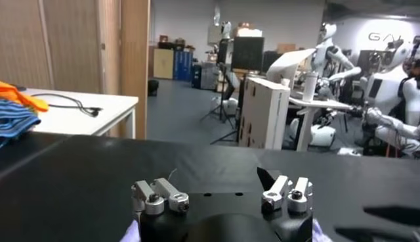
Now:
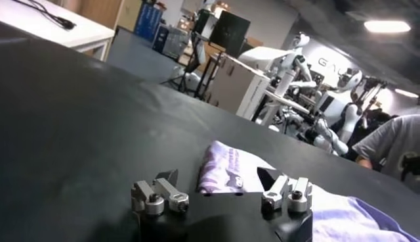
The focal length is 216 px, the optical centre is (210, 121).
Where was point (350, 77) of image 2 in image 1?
[393, 52]
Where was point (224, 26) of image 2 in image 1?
[239, 51]
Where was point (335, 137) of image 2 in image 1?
[397, 122]
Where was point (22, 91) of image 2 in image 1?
[45, 190]
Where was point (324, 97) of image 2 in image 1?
[371, 82]
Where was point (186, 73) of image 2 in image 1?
[223, 101]
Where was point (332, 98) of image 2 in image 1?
[380, 81]
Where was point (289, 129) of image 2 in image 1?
[352, 123]
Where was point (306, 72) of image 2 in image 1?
[345, 60]
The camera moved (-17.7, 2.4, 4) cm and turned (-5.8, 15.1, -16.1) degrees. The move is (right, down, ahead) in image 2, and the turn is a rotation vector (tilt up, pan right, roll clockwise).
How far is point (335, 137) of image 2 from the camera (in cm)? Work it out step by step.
Match in image 1: (397, 122)
Lens distortion: small
Corrected for the turn = (397, 122) rotated by (5.8, -15.1, 16.1) degrees = (311, 138)
Parallax in x = 311 - 335 = -24 px
Pixels from centre = 311 - 210 = 101 px
Depth = (focal length * move right - pixels from centre * move ahead) / parallax = (216 * (-17.7) - 101 * 4) / (-24) = (-3823.2 - 404) / (-24) = -4227.2 / (-24) = 176.1 cm
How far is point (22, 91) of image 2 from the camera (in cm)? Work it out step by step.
Match in image 1: (45, 190)
Lens distortion: small
Corrected for the turn = (45, 190) rotated by (5.8, -15.1, 16.1) degrees = (-81, 113)
Parallax in x = -81 - 22 = -103 px
Pixels from centre = -81 - 210 = -291 px
Depth = (focal length * move right - pixels from centre * move ahead) / parallax = (216 * (-17.7) - (-291) * 4) / (-103) = (-3823.2 - (-1164)) / (-103) = -2659.2 / (-103) = 25.8 cm
